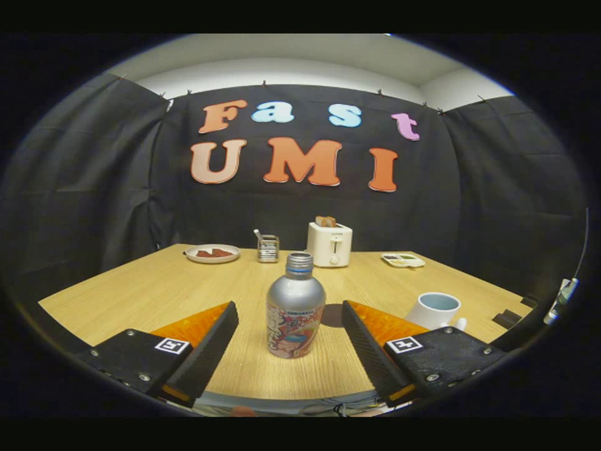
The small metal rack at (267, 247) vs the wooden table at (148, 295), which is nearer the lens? Going with the wooden table.
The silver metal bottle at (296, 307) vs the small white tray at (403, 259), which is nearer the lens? Going with the silver metal bottle.
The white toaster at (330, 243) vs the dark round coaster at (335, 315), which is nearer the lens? Going with the dark round coaster.
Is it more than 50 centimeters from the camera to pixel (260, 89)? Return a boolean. True
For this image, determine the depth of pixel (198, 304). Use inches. Maybe 12.7 inches.
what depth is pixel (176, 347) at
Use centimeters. Maybe 6.2 centimeters.
